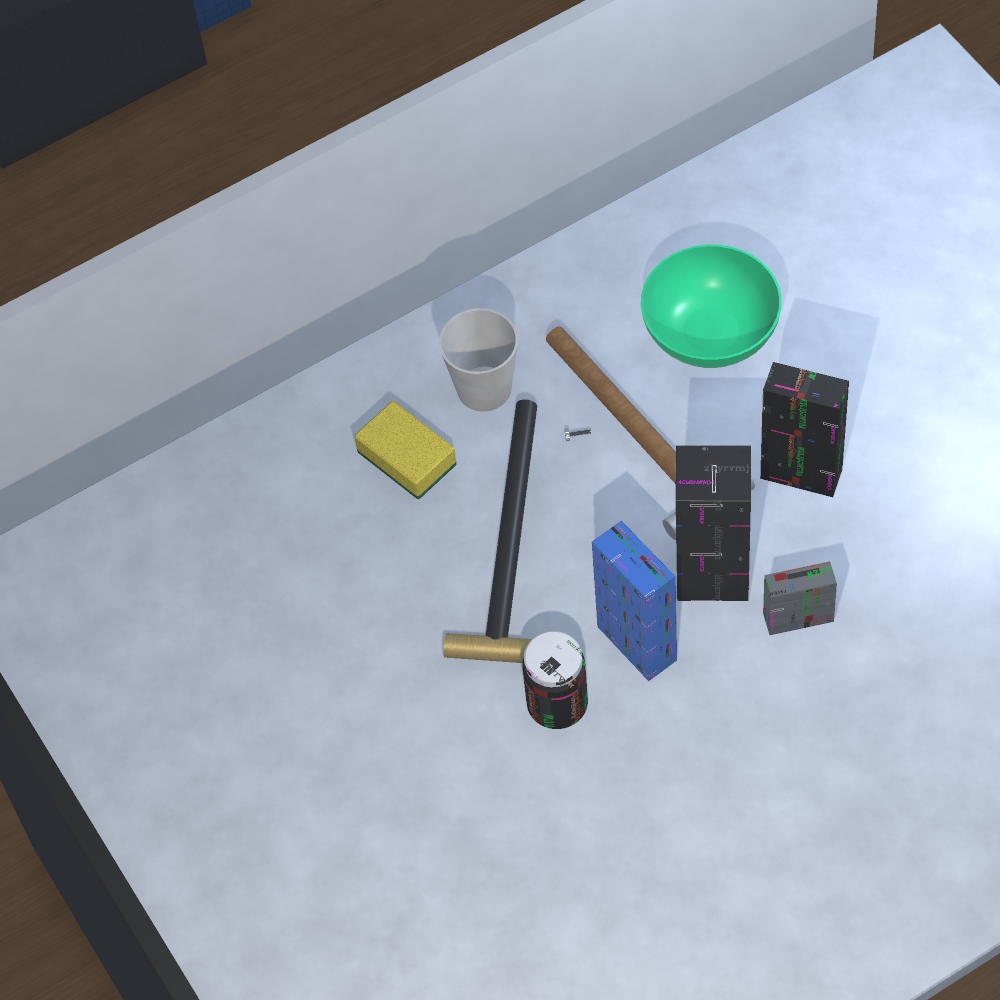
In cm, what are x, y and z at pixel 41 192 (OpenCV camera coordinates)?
(-71.1, -47.7, 442.6)

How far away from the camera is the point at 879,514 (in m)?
3.192

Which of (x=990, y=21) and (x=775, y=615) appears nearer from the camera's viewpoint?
(x=775, y=615)

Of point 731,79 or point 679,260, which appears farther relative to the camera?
point 731,79

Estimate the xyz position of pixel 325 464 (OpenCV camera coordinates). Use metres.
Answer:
(-0.200, -0.041, 3.272)

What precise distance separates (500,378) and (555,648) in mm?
378

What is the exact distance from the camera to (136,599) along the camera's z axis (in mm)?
3194

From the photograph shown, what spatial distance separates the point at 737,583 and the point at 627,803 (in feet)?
0.902

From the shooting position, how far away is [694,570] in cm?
309.1

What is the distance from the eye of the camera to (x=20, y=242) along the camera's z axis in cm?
437.8

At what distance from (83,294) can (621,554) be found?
0.719m

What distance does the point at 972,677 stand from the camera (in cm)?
307.9

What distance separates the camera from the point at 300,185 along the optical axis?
3316mm

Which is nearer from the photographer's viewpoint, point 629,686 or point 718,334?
point 629,686

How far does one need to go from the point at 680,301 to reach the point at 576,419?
0.648 feet

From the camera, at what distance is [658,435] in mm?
3237

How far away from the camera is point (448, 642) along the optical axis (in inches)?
122.49
